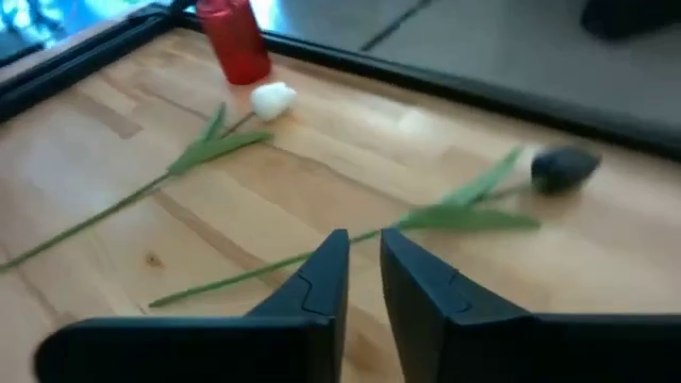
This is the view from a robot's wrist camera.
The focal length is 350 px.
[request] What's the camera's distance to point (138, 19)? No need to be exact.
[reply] 56 cm
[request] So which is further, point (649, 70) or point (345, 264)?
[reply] Point (649, 70)
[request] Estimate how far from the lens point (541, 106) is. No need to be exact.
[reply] 30 cm
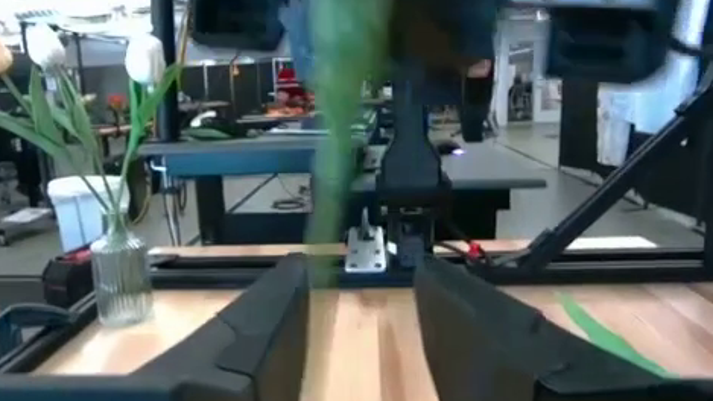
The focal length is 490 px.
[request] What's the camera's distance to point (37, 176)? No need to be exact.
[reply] 425 cm
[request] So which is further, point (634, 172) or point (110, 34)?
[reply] Point (110, 34)
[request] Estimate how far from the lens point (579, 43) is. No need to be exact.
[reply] 18 cm
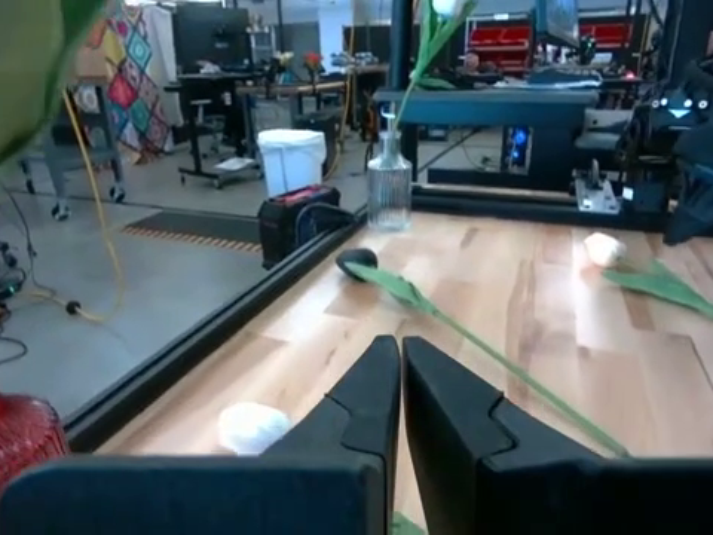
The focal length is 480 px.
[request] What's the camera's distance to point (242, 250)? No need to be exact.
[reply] 290 cm
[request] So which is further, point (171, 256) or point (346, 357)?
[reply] Point (171, 256)
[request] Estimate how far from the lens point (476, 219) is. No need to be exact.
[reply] 69 cm
